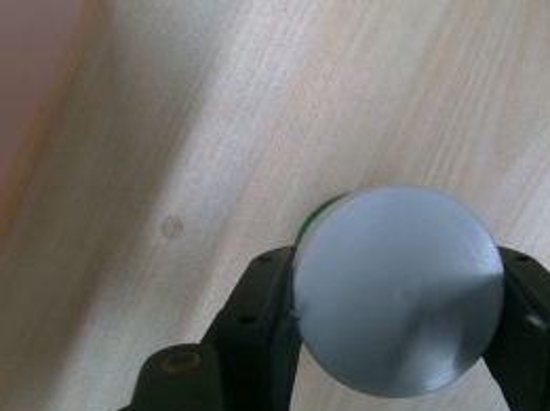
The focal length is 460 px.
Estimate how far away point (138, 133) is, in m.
0.125
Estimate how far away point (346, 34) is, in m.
0.131
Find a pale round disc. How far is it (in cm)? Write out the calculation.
Pixel: (399, 268)
Opposite edges: (398, 186), (398, 397)
Size in pixels = 397 − 186 = 211 px
Physical size ≈ 4.0 cm
Depth = focal length × physical size ÷ size in pixels = 460 × 4.0 ÷ 211 = 8.7 cm
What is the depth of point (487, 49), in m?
0.138
